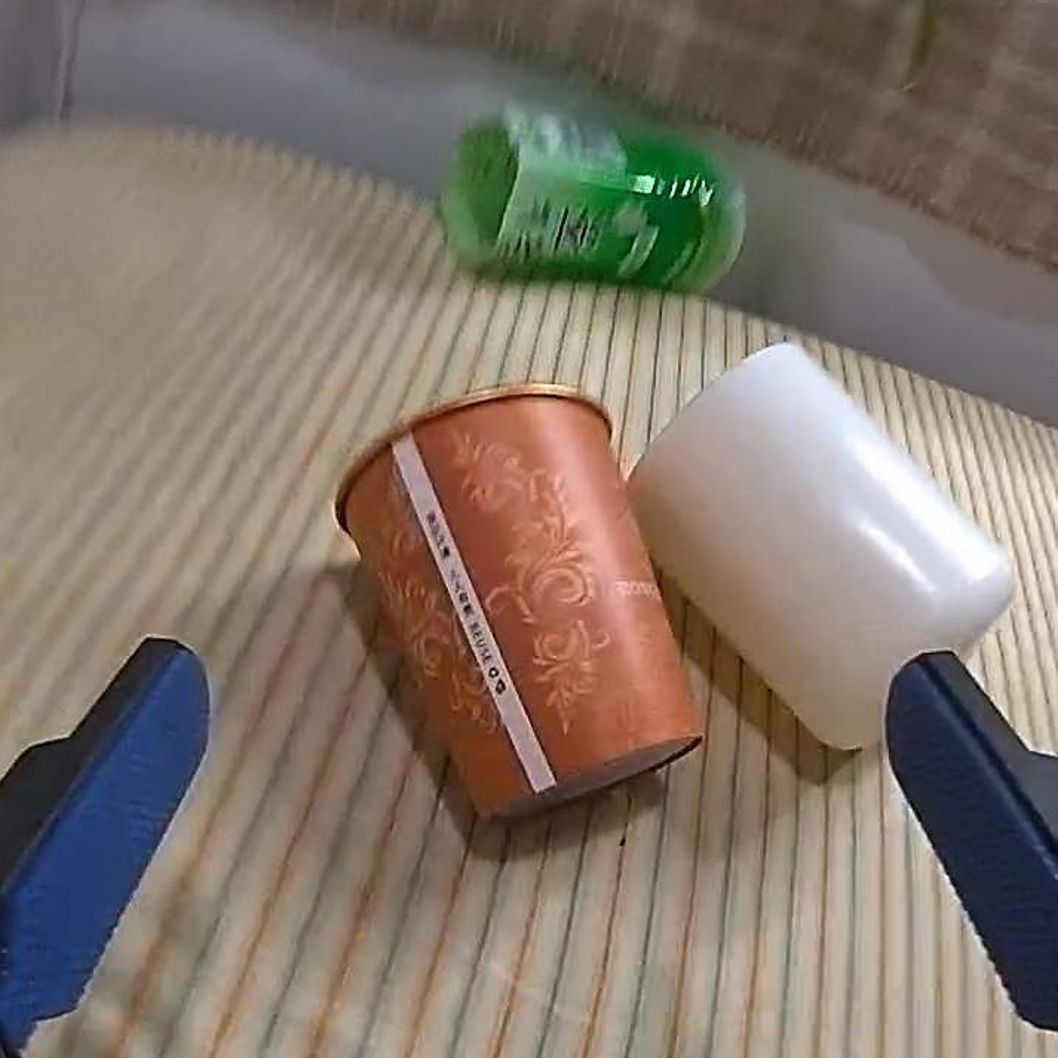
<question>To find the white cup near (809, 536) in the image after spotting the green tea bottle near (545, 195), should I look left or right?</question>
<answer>right</answer>
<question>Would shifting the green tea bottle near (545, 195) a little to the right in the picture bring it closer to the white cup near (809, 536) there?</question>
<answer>yes</answer>
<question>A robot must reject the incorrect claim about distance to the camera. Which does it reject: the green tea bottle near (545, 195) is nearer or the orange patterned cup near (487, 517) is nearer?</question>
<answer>the green tea bottle is nearer</answer>
